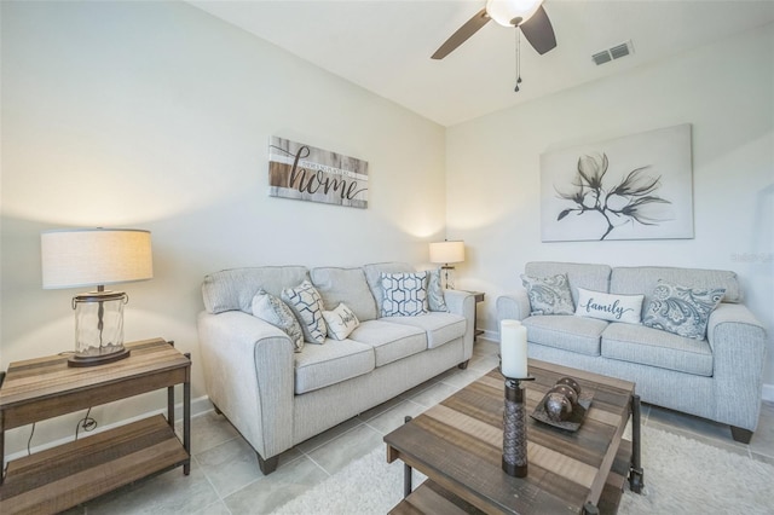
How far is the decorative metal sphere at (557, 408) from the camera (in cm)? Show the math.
Endpoints: (558, 392), (558, 422)
Actual size ~ 11.4 cm
Size in pixels = 422 - 392 = 30 px
Focal length ~ 320 px
Depth = focal length * actual size / size in pixels = 320 * 11.4 / 30 = 121.6 cm
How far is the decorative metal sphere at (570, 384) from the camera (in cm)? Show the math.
Endpoints: (557, 380), (581, 392)
Actual size ~ 12.0 cm
Size in pixels = sqrt((581 - 557)**2 + (392 - 380)**2) = 27 px
Depth = focal length * actual size / size in pixels = 320 * 12.0 / 27 = 142.2 cm
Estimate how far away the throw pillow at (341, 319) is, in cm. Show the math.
Endpoints: (334, 308), (348, 338)
Actual size ~ 22.5 cm
Size in pixels = sqrt((348 - 334)**2 + (338 - 308)**2) = 33 px
Depth = focal length * actual size / size in pixels = 320 * 22.5 / 33 = 218.2 cm
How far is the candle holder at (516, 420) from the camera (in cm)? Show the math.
Endpoints: (519, 377), (517, 478)
Actual size ~ 30.5 cm
Size in pixels = sqrt((519 - 517)**2 + (478 - 377)**2) = 101 px
Depth = focal length * actual size / size in pixels = 320 * 30.5 / 101 = 96.6 cm
